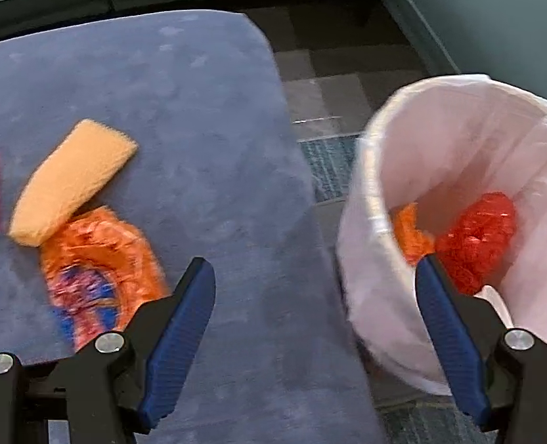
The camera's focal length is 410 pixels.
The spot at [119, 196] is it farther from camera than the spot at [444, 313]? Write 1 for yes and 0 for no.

1

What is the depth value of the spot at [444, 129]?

Estimated at 333 mm.

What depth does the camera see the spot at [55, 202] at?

The spot at [55, 202] sits about 284 mm away.

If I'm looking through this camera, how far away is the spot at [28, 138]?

346 mm, roughly.

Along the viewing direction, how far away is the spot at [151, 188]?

330 mm.

